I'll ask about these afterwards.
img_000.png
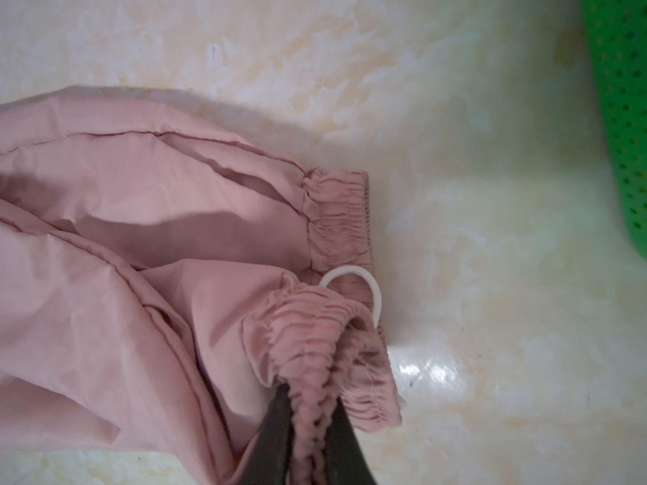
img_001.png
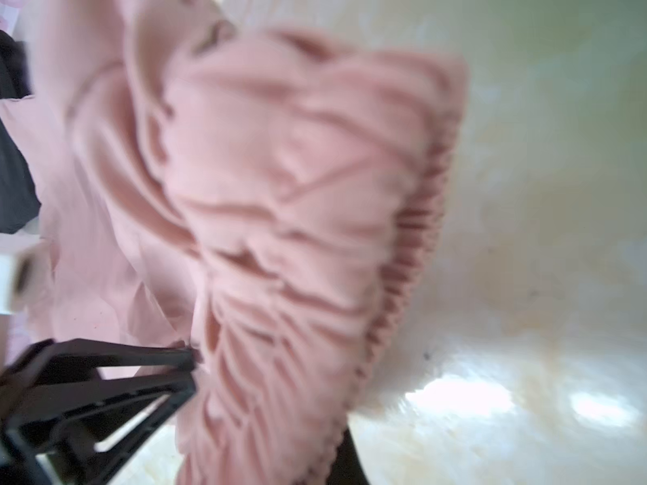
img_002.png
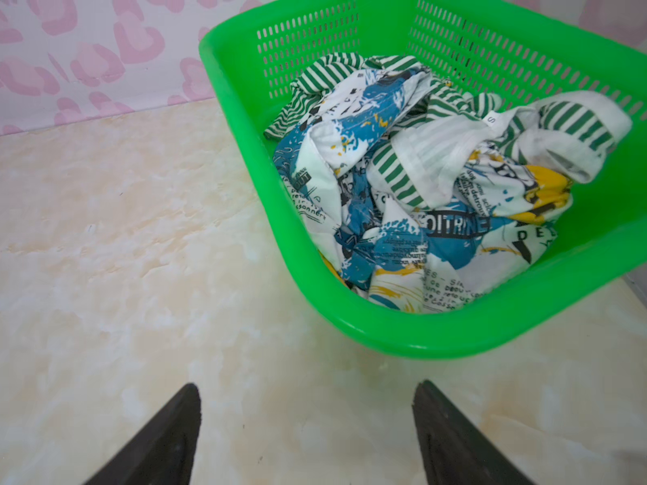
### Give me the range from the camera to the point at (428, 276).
19.1 cm

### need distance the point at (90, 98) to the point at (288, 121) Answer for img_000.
16.9 cm

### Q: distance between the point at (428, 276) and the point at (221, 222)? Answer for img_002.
19.2 cm

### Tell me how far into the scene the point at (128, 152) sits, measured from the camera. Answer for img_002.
33.8 cm

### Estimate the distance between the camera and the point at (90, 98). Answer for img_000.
20.9 cm

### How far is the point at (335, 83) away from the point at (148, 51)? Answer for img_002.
27.8 cm

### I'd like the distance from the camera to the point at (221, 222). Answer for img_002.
26.5 cm

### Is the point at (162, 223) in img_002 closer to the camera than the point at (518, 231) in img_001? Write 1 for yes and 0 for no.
0

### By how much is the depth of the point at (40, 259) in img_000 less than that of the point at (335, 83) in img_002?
11.3 cm

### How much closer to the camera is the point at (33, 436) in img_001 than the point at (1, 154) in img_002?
24.1 cm

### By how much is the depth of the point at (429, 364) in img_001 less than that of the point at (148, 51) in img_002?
23.6 cm

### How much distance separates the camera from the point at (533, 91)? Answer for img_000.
16.4 cm

